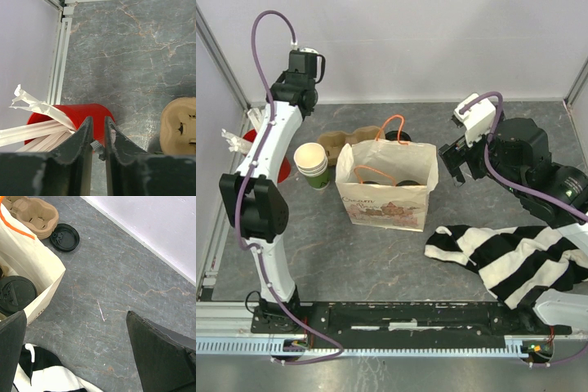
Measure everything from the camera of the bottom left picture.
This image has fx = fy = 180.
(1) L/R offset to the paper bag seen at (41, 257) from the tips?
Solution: Left 61 mm.
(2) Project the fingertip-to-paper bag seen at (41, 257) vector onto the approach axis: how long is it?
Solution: 156 mm.
